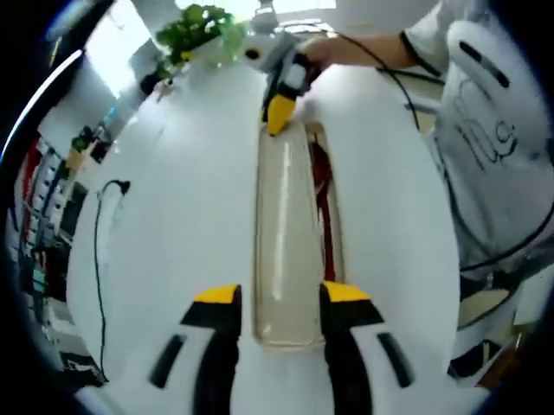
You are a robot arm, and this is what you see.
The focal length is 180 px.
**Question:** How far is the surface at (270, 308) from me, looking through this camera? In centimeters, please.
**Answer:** 12.1cm.

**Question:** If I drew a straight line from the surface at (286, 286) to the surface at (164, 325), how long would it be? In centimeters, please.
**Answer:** 18.6cm.

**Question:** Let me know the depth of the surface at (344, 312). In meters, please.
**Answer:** 0.076m.

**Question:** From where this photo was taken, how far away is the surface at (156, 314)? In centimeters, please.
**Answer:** 16.8cm.

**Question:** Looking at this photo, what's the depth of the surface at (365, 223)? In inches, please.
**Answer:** 6.6in.

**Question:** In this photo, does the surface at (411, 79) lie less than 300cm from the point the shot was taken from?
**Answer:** Yep.

